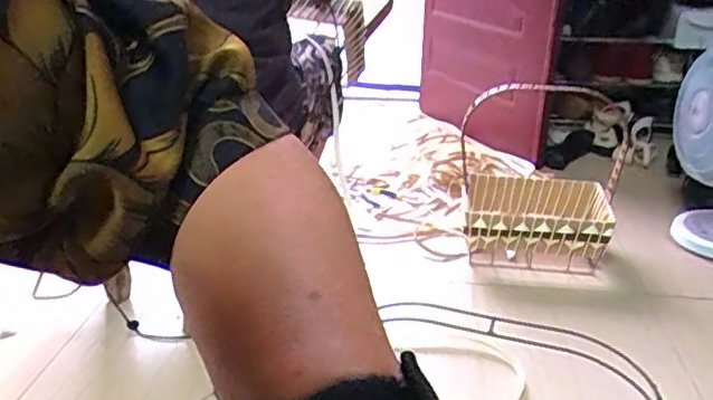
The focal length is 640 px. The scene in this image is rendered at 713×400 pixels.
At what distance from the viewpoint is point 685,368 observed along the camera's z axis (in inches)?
52.33

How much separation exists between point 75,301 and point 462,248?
884 mm

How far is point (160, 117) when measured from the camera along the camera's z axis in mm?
245

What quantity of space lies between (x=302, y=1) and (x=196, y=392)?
3.239 ft

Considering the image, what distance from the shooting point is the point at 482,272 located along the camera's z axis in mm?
1556

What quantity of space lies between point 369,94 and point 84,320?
145.0cm

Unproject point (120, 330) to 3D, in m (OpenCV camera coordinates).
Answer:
(-0.488, 0.269, 1.322)

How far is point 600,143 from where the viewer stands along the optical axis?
213.4cm

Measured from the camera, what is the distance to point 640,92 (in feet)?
7.40

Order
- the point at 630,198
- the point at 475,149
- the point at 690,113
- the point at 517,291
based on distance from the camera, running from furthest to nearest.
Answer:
the point at 475,149
the point at 630,198
the point at 690,113
the point at 517,291

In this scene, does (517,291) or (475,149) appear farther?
(475,149)

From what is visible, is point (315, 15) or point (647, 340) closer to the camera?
point (647, 340)

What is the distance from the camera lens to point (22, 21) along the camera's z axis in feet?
0.70

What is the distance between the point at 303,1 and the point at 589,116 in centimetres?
104.7

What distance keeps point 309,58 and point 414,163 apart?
678mm

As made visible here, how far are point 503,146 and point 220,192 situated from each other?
2.17 meters

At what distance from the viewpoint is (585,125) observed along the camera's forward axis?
7.040ft

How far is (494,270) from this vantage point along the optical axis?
1.54m

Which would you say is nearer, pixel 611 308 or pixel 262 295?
pixel 262 295

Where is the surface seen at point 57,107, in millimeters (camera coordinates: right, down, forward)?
(-104, -32, 223)

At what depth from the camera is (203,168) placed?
24.6 cm

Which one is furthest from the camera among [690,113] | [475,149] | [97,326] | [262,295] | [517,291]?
[475,149]

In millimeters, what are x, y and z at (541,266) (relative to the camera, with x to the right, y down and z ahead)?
(438, 157, 1518)
